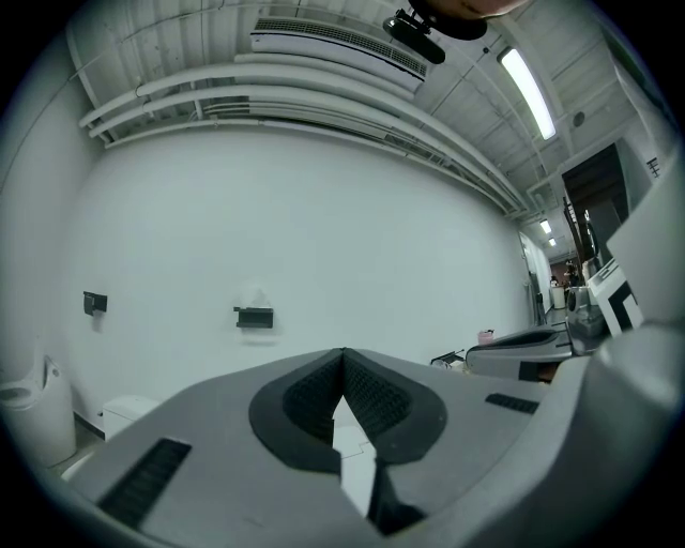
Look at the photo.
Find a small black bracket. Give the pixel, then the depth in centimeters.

254,316, 72.4 centimeters

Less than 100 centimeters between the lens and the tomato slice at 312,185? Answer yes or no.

Not found

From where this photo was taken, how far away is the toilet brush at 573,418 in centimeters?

Not in this picture

